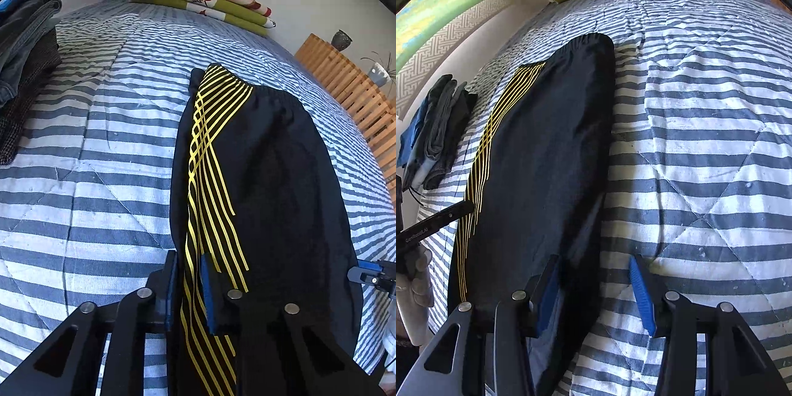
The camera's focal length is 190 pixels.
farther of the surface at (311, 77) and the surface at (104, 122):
surface at (311, 77)
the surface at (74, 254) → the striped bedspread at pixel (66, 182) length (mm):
63
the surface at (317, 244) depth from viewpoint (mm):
195
